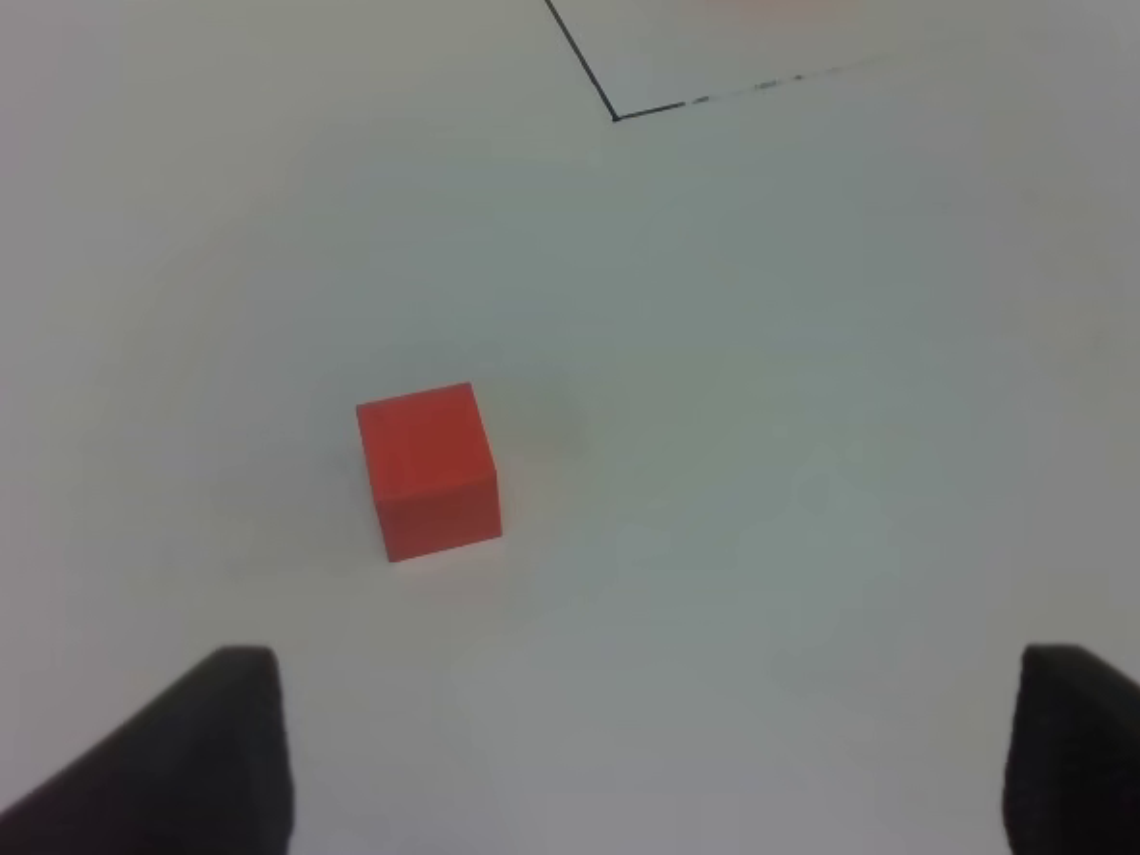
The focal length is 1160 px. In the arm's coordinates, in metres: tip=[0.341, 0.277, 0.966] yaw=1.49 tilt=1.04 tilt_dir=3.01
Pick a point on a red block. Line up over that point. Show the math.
Red block: at (426, 441)
Spot straight below the gripper: below the picture
Offset right in the picture ≈ -0.054 m
Offset up in the picture ≈ 0.169 m
Picture right, in the arm's axes = (cos(yaw), sin(yaw)) = (cos(1.49), sin(1.49)) = (0.081, 0.997)
Picture up, in the arm's axes = (-sin(yaw), cos(yaw)) = (-0.997, 0.081)
Move = offset right · picture right + offset up · picture up = -0.054 · (0.081, 0.997) + 0.169 · (-0.997, 0.081) = (-0.173, -0.040) m
Goal = tip + move = (0.341, 0.277) + (-0.173, -0.040) = (0.168, 0.237) m
Distance to move = √((-0.173)² + (-0.040)²) = 0.178 m
Lined up already (within 0.02 m)? 0.178 ≥ 0.02, so no
